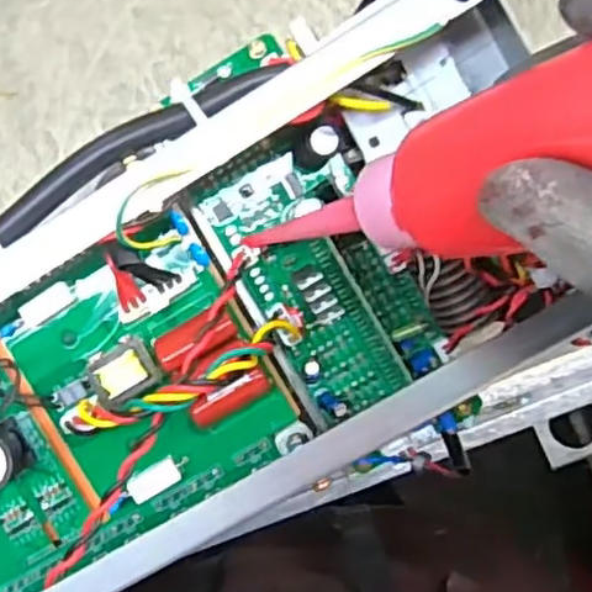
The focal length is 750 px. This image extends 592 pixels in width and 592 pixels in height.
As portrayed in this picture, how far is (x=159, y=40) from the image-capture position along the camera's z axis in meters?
0.548

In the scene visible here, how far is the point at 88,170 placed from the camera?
0.260 metres

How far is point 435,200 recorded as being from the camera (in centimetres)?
22.7

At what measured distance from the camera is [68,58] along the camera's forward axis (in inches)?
21.27

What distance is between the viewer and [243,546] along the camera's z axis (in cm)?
54.4

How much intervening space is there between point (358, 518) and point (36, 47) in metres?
0.410

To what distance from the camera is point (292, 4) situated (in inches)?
21.93

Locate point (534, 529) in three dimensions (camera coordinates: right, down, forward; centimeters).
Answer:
(37.3, 38.7, 130.3)

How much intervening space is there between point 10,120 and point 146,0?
12.7 cm

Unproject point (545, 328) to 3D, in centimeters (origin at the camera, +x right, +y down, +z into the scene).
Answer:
(8.0, 1.3, 27.6)

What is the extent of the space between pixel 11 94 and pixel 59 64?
41mm

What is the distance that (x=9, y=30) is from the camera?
1.749 feet

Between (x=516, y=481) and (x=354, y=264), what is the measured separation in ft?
3.638

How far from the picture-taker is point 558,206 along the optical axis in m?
0.187

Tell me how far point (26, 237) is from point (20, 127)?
32.1 centimetres

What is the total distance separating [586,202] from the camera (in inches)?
7.32

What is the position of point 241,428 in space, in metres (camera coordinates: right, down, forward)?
(-0.024, 0.056, 0.314)
